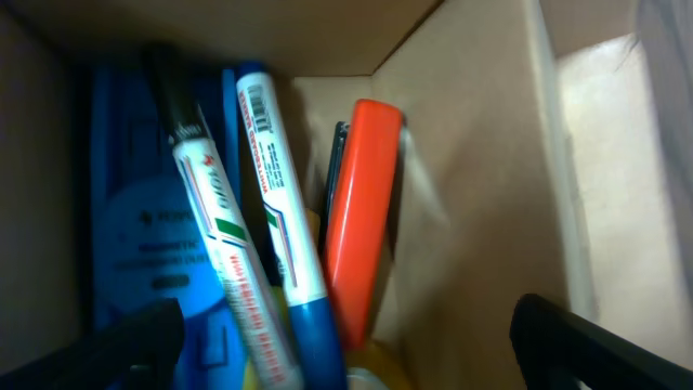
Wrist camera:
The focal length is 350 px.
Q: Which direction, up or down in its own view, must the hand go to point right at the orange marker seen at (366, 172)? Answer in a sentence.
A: It has to go up to point at the orange marker.
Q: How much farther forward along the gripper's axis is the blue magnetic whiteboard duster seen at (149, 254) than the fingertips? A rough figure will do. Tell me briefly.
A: Around 0.03 m forward.
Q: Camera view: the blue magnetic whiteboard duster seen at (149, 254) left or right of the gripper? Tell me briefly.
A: Left, no doubt.
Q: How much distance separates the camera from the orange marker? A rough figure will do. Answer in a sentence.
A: The depth is 0.14 m.
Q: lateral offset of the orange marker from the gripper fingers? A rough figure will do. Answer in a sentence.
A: I'd say 0.01 m right.
